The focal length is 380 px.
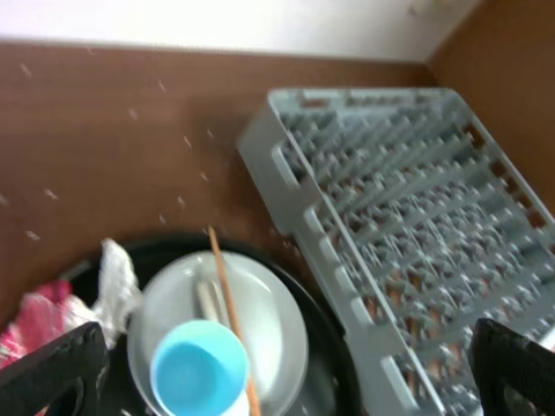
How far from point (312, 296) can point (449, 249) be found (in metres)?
0.295

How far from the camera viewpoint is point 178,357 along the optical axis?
1.027 feet

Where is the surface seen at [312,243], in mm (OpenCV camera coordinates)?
(45, 44, 470)

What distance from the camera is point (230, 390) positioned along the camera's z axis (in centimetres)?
30.8

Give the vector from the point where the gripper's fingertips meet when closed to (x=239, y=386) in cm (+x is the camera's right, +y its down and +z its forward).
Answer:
(-3.3, 11.2, 21.1)

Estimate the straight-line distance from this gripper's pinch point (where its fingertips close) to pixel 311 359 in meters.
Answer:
0.369

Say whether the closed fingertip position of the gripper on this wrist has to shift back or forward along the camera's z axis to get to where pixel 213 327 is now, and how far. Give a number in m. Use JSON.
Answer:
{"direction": "forward", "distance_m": 0.223}

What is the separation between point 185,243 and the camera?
1.411 ft

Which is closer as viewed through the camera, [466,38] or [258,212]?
[258,212]

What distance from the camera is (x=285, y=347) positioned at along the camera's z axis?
0.426 meters

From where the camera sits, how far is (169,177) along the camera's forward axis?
48.8 centimetres

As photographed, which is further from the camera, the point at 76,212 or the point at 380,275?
the point at 380,275

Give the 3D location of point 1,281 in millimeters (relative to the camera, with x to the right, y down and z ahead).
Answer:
(-255, 68, 354)

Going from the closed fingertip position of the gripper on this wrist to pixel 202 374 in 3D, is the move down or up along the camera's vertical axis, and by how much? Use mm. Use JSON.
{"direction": "down", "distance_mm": 107}

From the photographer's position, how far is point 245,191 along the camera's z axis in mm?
530

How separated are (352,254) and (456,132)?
1.556ft

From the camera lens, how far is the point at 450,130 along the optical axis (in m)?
0.752

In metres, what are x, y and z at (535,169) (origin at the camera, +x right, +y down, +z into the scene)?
(0.574, -0.086, 0.806)

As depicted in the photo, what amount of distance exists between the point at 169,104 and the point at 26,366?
1.723 feet

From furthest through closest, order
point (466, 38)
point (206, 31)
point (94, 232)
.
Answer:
point (466, 38)
point (206, 31)
point (94, 232)

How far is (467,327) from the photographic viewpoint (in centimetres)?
54.0

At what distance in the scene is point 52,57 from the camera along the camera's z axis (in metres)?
0.507

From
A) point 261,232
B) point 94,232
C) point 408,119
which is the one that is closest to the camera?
point 94,232

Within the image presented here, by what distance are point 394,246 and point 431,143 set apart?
239mm

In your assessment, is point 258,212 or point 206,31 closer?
point 258,212

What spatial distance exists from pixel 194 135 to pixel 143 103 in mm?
82

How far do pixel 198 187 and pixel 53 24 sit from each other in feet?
0.947
